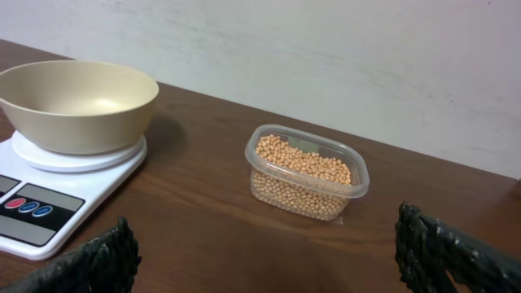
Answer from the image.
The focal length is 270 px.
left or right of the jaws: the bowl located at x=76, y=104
Left, that's it.
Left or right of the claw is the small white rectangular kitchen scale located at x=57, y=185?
Confirmed: left.
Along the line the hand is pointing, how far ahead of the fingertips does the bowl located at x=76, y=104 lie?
28.7 cm along the approach axis.
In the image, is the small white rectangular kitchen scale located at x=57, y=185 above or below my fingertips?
The small white rectangular kitchen scale located at x=57, y=185 appears above the fingertips in the image.
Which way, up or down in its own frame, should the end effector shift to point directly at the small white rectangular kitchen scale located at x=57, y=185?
Go down.
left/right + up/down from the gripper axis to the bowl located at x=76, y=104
It's 25.8 cm left and 3.0 cm down.
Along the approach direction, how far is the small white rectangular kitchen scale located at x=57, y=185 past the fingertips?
Roughly 16.1 cm.
